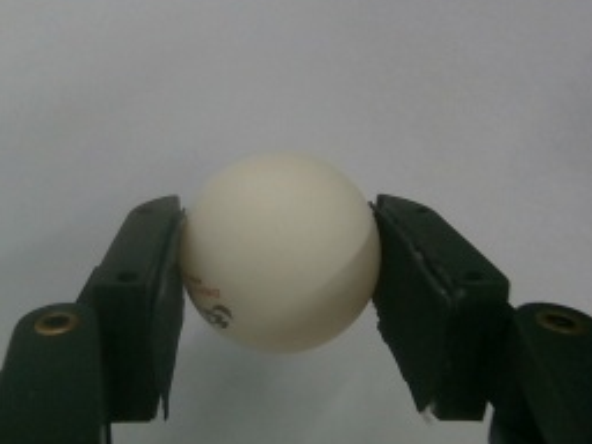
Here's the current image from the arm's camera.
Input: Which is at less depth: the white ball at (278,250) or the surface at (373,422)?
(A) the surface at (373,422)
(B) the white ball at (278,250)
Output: B
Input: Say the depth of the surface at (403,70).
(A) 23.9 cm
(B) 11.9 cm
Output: A
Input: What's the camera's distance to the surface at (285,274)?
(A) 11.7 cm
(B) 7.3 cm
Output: B
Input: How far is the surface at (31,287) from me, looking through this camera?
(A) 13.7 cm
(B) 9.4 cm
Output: A
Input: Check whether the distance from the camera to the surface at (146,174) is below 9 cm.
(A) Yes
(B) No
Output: B
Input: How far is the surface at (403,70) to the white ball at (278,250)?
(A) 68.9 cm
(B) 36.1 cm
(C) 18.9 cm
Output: C
